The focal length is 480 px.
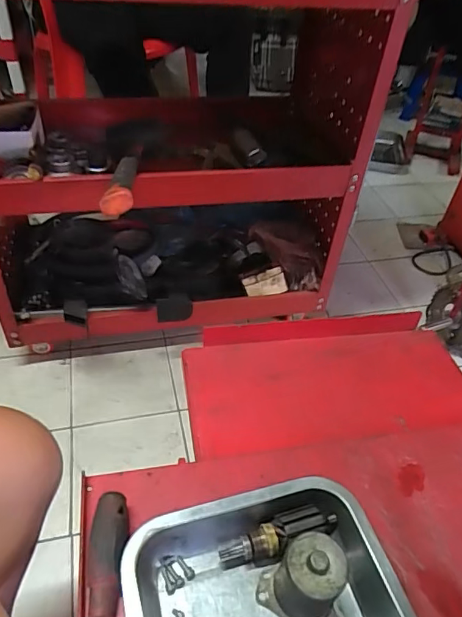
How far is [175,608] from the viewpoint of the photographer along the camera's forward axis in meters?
0.390

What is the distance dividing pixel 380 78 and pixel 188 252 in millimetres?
563

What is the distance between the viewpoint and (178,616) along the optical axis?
15.24 inches

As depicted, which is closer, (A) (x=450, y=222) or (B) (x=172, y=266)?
(B) (x=172, y=266)

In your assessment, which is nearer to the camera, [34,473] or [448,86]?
[34,473]

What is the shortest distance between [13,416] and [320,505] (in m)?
0.300

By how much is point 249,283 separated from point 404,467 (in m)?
0.574

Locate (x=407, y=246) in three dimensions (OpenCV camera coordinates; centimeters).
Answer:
(52.0, -18.4, 139.9)

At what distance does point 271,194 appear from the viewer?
0.831 m

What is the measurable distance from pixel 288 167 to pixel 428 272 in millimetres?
685

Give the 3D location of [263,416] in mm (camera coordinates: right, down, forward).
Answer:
(37, 123, 542)

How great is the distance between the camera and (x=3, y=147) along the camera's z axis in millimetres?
830

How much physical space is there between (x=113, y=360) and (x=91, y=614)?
0.673 m

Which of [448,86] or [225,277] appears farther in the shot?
[448,86]

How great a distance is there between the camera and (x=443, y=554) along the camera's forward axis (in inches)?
17.42

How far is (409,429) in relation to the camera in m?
0.539

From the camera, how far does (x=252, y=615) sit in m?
0.392

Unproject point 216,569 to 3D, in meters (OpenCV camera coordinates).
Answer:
(-0.012, 0.228, 0.416)

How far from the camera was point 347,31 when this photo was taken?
3.262 feet

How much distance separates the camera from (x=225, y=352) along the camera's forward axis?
0.621 meters

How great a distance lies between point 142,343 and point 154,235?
11.91 inches

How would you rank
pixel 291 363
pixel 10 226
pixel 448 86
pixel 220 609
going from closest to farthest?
pixel 220 609
pixel 291 363
pixel 10 226
pixel 448 86

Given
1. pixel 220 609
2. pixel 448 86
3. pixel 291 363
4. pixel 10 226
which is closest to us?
pixel 220 609
